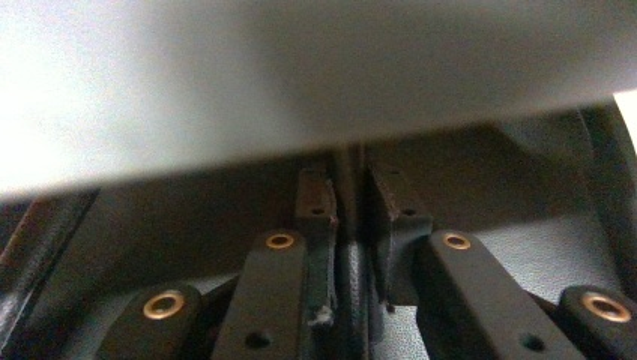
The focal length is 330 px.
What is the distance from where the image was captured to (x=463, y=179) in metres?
0.163

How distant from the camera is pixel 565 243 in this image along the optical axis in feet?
0.510

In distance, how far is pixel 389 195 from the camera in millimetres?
90

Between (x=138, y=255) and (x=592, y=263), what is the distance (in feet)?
0.675

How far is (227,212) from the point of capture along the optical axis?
0.152 meters

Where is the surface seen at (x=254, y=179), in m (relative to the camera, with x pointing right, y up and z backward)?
(-0.031, 0.001, -0.159)

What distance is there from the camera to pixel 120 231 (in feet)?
0.488

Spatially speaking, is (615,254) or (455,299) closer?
(455,299)

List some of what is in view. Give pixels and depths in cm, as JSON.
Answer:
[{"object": "black slipper", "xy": [349, 248], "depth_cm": 9.8}]

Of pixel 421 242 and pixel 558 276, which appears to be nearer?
pixel 421 242

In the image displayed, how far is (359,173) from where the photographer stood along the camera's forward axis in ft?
0.389

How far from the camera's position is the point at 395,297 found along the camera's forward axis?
0.088 m

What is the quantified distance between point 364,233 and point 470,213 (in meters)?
0.080

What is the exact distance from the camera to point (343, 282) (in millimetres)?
94

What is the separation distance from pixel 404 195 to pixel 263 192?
0.082m

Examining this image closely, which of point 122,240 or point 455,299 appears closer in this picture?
point 455,299

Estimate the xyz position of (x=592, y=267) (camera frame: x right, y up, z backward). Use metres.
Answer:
(0.125, -0.040, -0.148)

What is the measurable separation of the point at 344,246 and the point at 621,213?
0.157 m
